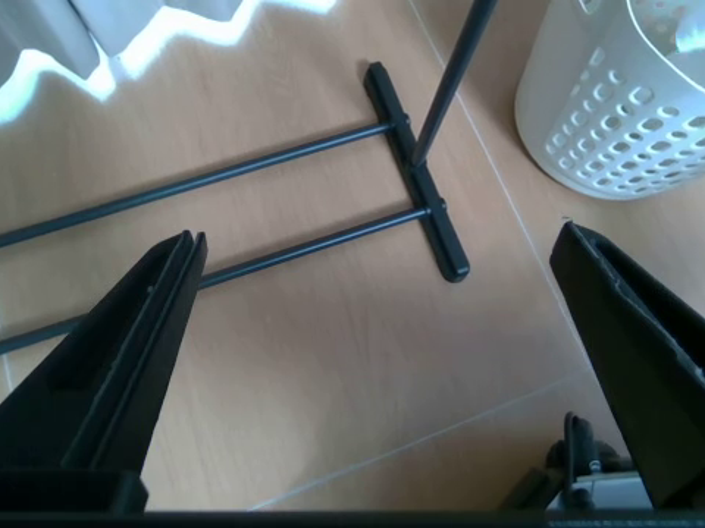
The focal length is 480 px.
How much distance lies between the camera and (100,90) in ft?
2.59

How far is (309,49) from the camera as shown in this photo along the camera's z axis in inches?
33.10

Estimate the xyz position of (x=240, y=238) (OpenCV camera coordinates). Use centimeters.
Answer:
(-17.6, -4.0, 74.6)

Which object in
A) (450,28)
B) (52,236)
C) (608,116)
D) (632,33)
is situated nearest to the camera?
(632,33)

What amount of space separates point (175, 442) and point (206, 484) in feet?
0.24

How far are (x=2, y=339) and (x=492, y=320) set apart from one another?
0.73 meters

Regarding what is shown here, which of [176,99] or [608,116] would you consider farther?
[176,99]

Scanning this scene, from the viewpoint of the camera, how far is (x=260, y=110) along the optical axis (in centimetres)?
80.4

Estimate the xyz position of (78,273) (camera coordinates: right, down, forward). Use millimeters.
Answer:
(-416, 14, 714)

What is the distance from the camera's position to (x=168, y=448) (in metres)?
0.66

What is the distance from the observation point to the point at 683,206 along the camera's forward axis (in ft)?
2.65

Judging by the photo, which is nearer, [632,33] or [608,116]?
[632,33]

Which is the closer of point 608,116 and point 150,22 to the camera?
point 608,116

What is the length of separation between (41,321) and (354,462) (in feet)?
1.65

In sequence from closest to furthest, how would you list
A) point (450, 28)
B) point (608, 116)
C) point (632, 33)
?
point (632, 33) → point (608, 116) → point (450, 28)

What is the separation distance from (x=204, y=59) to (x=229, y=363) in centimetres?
52.0

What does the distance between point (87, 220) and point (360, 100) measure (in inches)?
18.99

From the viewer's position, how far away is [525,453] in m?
0.69

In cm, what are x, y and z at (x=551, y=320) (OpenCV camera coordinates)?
(30.6, 8.7, 74.5)

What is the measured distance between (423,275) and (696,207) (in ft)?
1.58

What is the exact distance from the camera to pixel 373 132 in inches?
31.04

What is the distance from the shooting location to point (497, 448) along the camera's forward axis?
694 millimetres

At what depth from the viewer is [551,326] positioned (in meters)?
0.74
